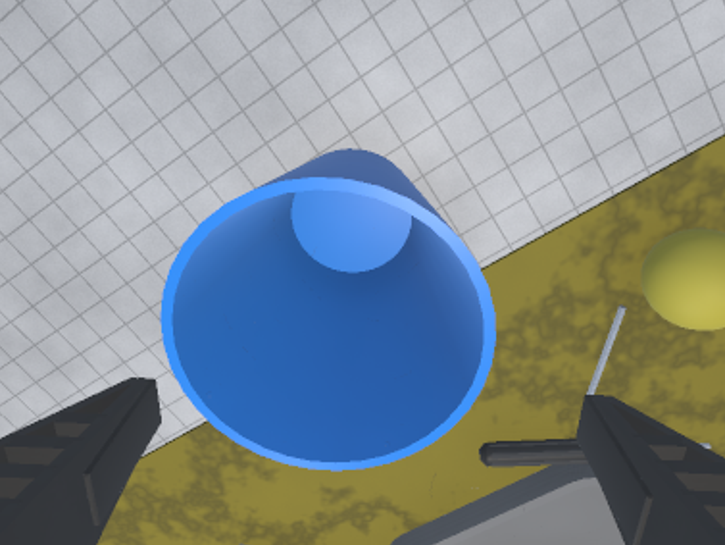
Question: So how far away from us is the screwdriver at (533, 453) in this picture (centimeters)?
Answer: 26.7 cm.

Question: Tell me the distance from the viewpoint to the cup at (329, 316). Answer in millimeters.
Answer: The cup at (329, 316) sits about 208 mm away.

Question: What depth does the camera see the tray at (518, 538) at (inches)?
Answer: Roughly 11.9 in from the viewpoint.

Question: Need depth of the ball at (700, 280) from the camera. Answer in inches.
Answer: Somewhere near 7.6 in.

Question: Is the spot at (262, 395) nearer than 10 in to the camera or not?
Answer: yes

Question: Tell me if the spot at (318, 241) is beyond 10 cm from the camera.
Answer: yes

